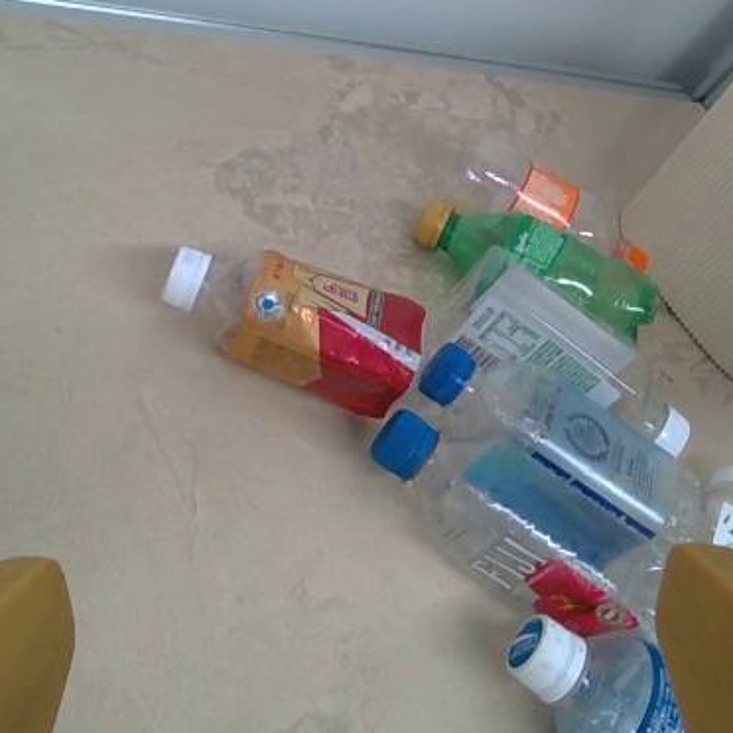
Question: As a diptych made by cutting this image in two, which panel omits the white cap at pixel x=186, y=278, left or right?
Answer: right

Question: Does a tool sliding straight from the yellow cap at pixel x=434, y=217 to the green bottle at pixel x=615, y=292 move toward the image's left edge?
Answer: no

Question: Suppose someone rolled the green bottle at pixel x=615, y=292 directly at the yellow cap at pixel x=434, y=217. Would it head toward the right or left of the photo?
Answer: left

Question: With pixel columns counted from the left edge, is the white cap at pixel x=186, y=278's column minus the centre column negative or positive?
Answer: negative

